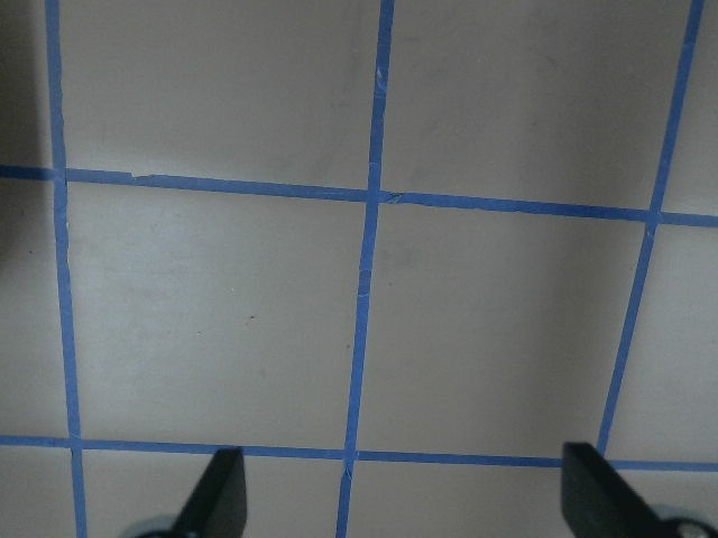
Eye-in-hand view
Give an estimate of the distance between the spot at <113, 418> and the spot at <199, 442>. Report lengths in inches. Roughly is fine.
3 in

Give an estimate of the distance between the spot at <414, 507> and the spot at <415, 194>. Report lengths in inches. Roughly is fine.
12 in

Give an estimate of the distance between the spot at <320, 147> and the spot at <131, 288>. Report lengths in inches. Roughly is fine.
8 in

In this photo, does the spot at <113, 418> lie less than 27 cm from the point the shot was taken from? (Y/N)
N

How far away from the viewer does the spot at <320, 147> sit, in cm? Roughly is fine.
41 cm

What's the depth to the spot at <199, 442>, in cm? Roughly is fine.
47 cm

